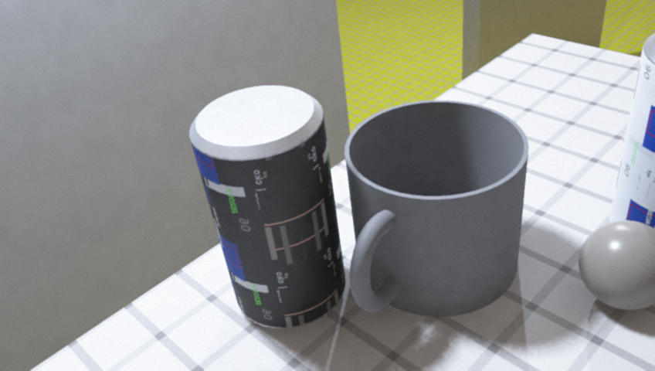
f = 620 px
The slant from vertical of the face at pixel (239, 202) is 0 degrees.
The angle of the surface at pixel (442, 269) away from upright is 0 degrees.
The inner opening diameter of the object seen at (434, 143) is 9.2 cm.
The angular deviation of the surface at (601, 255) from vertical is 39 degrees.
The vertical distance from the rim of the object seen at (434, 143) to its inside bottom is 7.7 cm.
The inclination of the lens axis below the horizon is 36 degrees.
